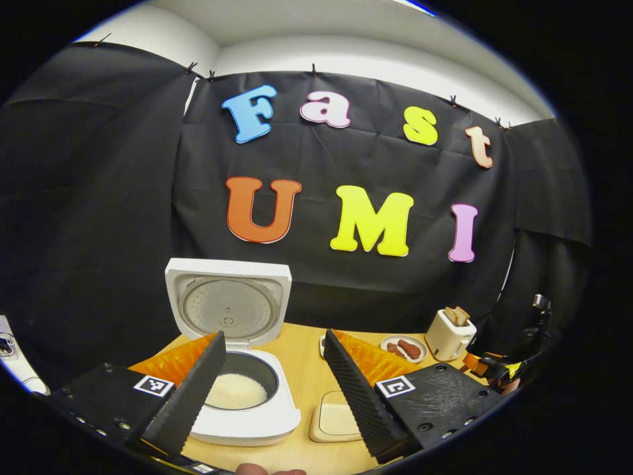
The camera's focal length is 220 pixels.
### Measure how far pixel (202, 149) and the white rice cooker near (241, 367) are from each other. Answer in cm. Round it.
~95 cm

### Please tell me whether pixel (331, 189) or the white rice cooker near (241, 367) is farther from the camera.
pixel (331, 189)

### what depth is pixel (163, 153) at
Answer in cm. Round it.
~67 cm

